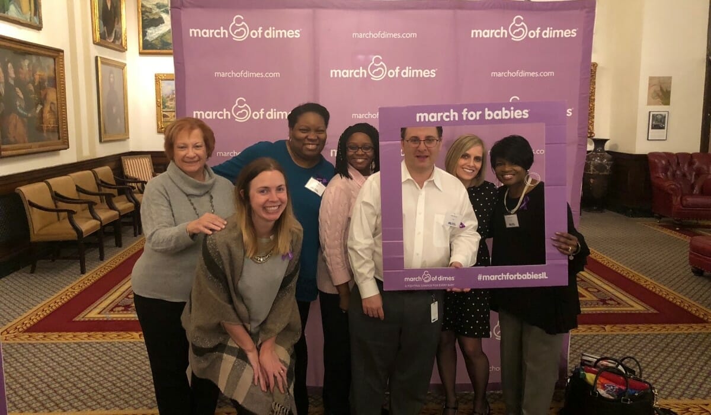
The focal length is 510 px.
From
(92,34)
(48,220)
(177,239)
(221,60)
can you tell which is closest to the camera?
(177,239)

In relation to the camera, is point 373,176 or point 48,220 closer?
point 373,176

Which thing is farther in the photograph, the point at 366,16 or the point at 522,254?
the point at 366,16

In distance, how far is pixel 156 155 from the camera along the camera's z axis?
32.9ft

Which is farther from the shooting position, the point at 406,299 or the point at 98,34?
the point at 98,34

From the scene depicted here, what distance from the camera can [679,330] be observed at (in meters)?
4.41

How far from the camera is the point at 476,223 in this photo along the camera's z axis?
228cm

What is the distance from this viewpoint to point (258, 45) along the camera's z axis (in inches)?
117

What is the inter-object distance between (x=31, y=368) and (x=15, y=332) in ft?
2.79

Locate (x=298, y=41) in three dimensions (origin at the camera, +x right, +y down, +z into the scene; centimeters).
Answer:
(-33, -97, 299)

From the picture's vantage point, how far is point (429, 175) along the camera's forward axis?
221 centimetres

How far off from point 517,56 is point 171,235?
2.18 m

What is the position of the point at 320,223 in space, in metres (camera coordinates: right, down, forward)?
(-0.17, 0.08, 2.44)

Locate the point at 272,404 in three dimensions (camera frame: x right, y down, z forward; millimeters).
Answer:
(-346, 818, 2125)

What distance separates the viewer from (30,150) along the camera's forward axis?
21.4 ft

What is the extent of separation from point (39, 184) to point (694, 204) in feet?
31.6

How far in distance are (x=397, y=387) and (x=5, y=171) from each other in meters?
5.91

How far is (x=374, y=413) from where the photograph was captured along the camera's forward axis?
2.46 m

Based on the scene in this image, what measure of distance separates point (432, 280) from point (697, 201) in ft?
26.5

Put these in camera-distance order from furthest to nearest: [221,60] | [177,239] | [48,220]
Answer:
[48,220] > [221,60] > [177,239]

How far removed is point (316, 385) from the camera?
335cm

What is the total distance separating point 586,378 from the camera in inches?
112

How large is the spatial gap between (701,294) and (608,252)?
179 centimetres
